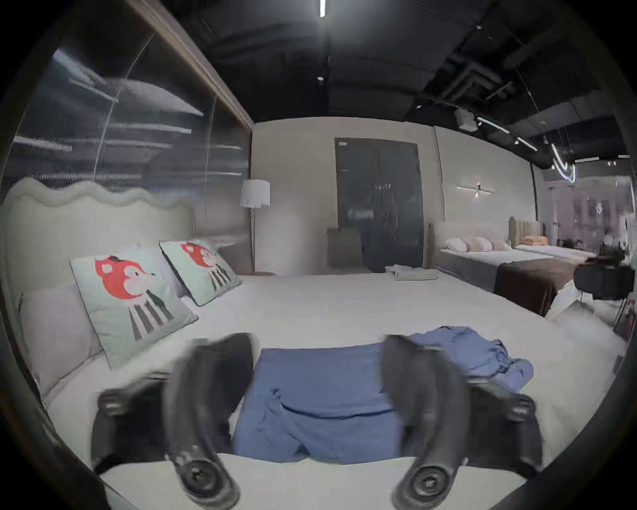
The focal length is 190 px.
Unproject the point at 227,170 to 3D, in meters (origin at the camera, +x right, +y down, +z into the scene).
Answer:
(-1.160, -1.075, 2.066)

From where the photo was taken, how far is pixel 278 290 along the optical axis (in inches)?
40.34

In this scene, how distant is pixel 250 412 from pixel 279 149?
3201 millimetres

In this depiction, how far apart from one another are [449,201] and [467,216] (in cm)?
51.5

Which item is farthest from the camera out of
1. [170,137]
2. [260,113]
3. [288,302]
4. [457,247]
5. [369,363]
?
[260,113]

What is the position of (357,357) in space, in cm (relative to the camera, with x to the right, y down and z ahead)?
(10.0, 26.6, 43.7)

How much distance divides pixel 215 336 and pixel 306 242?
7.817ft

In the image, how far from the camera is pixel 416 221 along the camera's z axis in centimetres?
284.4

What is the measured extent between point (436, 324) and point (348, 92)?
2.911 m

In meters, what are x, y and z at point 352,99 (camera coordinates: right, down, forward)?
(0.502, -2.314, 2.161)

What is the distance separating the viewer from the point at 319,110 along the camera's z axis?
102.17 inches

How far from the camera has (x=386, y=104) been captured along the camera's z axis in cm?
219.4

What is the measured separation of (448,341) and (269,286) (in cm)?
95.6

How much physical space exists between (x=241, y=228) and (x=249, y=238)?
11.79 inches

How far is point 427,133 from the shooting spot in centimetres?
261.2

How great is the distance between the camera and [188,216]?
1.277 metres

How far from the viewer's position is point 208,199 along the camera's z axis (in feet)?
5.517

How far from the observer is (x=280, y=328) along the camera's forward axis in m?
0.604

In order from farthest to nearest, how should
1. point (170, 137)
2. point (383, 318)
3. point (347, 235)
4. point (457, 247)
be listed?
point (457, 247) > point (347, 235) > point (170, 137) > point (383, 318)

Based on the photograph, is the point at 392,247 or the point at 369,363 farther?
the point at 392,247

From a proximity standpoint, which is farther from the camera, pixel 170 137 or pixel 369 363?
pixel 170 137

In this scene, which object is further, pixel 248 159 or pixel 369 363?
pixel 248 159

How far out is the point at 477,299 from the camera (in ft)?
2.235
